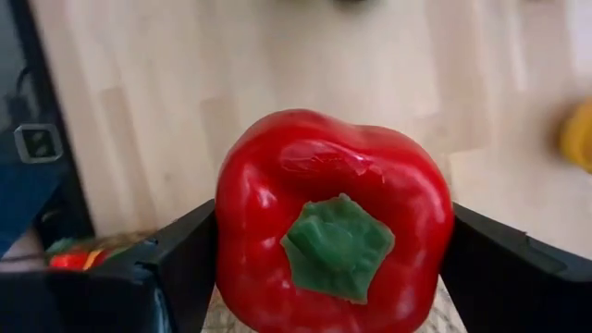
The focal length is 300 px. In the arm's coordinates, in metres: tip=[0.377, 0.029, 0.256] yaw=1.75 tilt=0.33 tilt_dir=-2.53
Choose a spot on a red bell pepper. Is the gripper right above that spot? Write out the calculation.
Red bell pepper: at (333, 222)
Spot straight below the gripper: (324, 217)
Offset right in the image ≈ 0.004 m
Offset up in the image ≈ 0.005 m
Image right, in the arm's axes = (cos(yaw), sin(yaw)) = (cos(1.75), sin(1.75)) = (-0.178, 0.984)
Image up, in the arm's axes = (-sin(yaw), cos(yaw)) = (-0.984, -0.178)
Move = offset right × image right + offset up × image up = 0.004 × (-0.178, 0.984) + 0.005 × (-0.984, -0.178) = (-0.006, 0.003) m
New position = tip + move = (0.377, 0.029) + (-0.006, 0.003) = (0.371, 0.032) m
Distance to move = √((-0.006)² + 0.003²) = 0.007 m
Lined up (within 0.02 m)? 0.007 < 0.02, so yes
